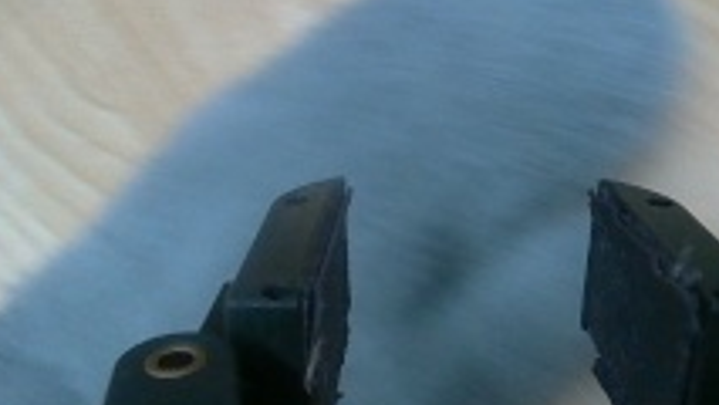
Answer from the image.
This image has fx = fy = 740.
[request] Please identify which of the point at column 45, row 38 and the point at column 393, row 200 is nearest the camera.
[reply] point at column 393, row 200
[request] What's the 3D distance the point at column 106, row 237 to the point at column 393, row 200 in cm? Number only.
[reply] 7.6
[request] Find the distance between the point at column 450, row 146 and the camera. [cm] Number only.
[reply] 15.9
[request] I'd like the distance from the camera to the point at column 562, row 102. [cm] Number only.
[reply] 15.9
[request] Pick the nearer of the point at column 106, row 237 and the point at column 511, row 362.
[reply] point at column 511, row 362
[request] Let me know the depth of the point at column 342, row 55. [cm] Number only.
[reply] 17.5
